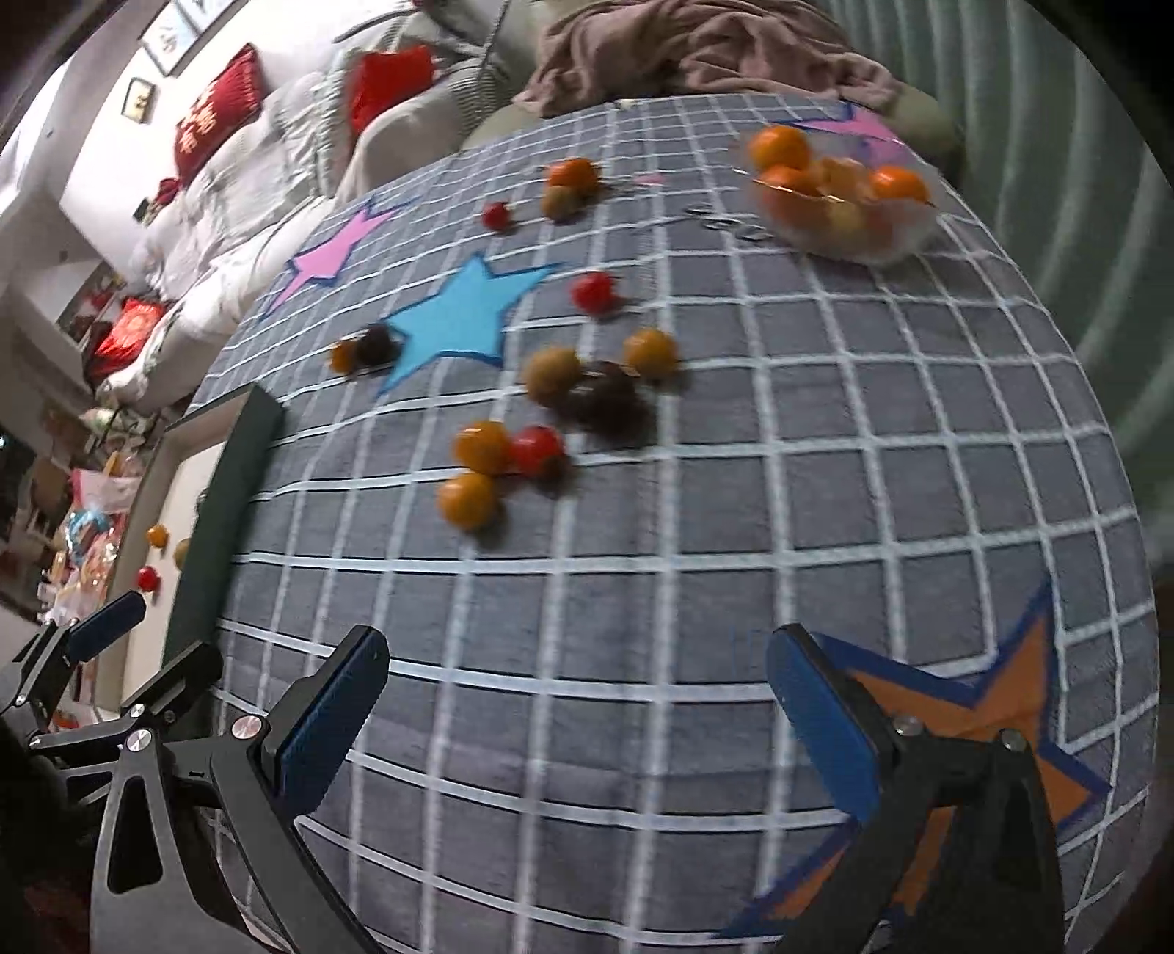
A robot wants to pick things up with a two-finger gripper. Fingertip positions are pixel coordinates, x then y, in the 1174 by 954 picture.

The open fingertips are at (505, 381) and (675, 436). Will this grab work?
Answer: Yes

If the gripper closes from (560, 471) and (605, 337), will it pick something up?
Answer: No

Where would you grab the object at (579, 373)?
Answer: [[511, 382], [675, 412]]

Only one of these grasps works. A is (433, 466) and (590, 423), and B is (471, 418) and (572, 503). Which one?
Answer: B

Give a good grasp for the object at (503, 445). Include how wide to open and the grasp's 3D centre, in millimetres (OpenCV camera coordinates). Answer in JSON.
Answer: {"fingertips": [[431, 487], [592, 451]], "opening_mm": 73, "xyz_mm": [-28, -13, 182]}

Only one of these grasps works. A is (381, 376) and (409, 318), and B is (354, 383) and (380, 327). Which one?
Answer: B

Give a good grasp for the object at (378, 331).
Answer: [[326, 368], [409, 335]]

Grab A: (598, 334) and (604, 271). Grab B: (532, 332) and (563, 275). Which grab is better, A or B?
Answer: A

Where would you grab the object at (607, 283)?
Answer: [[538, 321], [656, 281]]

